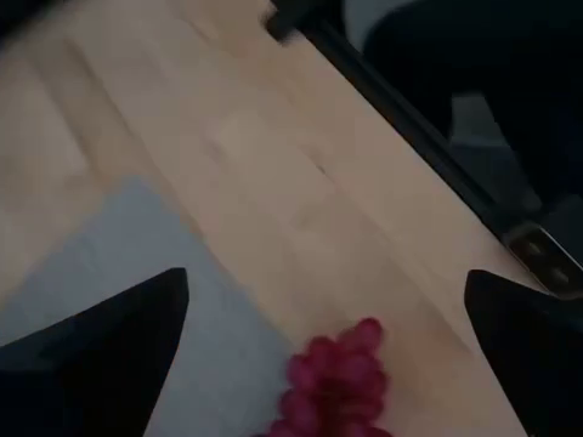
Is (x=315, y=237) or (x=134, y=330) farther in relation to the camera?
(x=315, y=237)

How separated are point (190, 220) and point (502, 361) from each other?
241 millimetres

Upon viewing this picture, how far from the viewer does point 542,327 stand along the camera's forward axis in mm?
77

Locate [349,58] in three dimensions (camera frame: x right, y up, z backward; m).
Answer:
(0.044, 0.122, -0.300)

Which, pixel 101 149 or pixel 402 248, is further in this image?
pixel 101 149

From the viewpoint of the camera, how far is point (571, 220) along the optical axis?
0.695 ft

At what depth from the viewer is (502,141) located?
10.32 inches

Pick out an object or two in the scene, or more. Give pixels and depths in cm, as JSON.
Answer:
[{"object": "grapes", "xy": [334, 382], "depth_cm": 22.1}]

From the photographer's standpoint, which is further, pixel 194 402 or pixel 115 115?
pixel 115 115

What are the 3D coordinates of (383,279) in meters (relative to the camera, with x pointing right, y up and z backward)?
(0.059, -0.039, -0.252)

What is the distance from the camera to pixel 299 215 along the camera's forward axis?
276 mm

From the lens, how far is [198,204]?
29.6 centimetres

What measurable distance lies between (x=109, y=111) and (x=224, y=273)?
178 mm

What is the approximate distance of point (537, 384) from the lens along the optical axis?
0.260 ft

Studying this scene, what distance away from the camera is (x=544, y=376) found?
0.08 metres

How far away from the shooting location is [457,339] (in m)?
0.23

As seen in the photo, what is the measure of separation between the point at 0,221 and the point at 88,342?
1.109 ft

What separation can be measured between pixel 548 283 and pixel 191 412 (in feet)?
0.78
